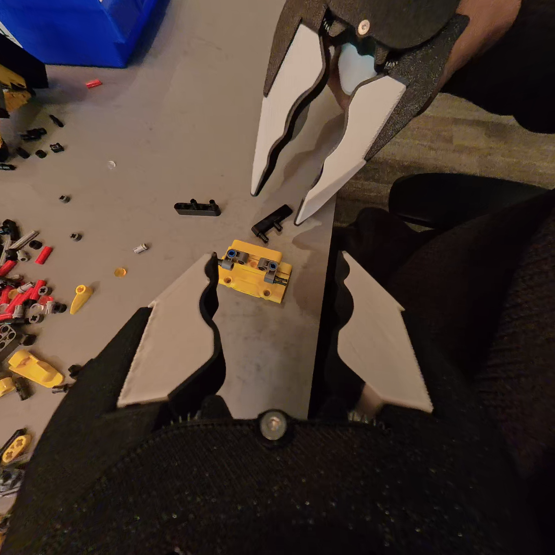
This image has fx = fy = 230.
please estimate depth for the longer black beam at pixel x=196, y=209
1. 293 mm
2. 202 mm
Answer: 2
At what distance from the camera does the blue bin at pixel x=75, y=30 appear?
1. 765 mm
2. 244 mm
3. 522 mm
4. 357 mm
Answer: 2
What's the distance to the yellow brick assembly at pixel x=255, y=271 from the camera position?
1. 174 mm
2. 249 mm
3. 121 mm
4. 357 mm
Answer: 1
How much farther into the scene does the spot at x=306, y=131 lie than the spot at x=410, y=20?
1. 43 mm
2. 122 mm
3. 207 mm
4. 72 mm
Answer: 2
Depth ordering question: the spot at x=30, y=228 in front of the spot at x=195, y=115 relative to the camera?
1. No
2. Yes
Answer: 2
